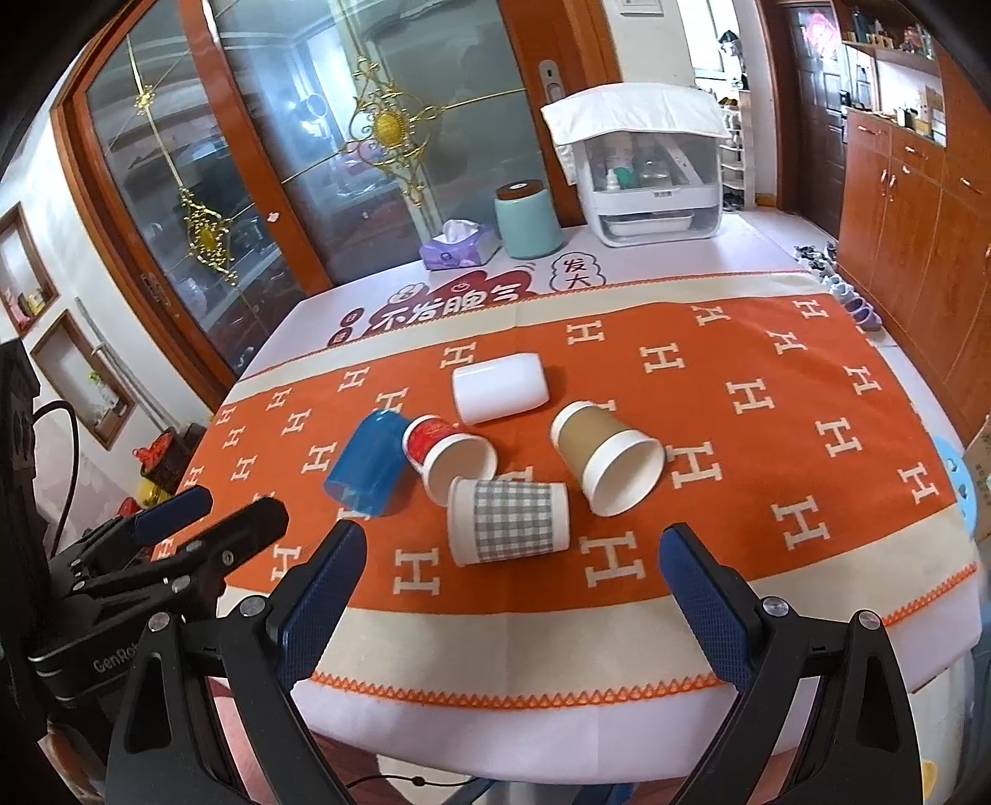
Is it false or true that the blue plastic cup at pixel (368, 465) lies on the side of the brown paper cup at pixel (604, 456) opposite the left?
false
Suppose a pointer is wrongly resting on the brown paper cup at pixel (604, 456) instead of the blue plastic cup at pixel (368, 465). To fix it, should it slide right or left in the picture?
left
